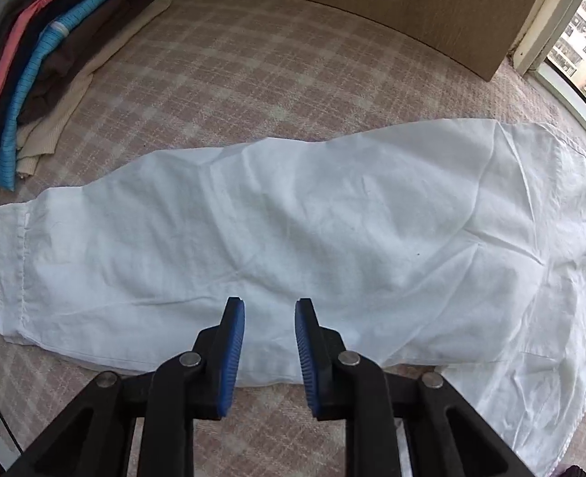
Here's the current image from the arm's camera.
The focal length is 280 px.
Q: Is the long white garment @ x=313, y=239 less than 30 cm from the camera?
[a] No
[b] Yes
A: b
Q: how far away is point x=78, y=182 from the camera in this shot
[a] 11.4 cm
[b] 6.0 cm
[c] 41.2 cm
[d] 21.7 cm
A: d
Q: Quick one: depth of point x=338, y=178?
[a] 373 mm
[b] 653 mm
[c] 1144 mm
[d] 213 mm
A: d
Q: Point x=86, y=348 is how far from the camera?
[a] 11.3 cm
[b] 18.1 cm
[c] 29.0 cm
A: b
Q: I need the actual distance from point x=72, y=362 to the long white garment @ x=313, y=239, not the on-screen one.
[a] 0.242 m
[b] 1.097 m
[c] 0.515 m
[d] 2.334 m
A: a
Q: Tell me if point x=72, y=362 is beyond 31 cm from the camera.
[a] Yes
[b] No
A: b
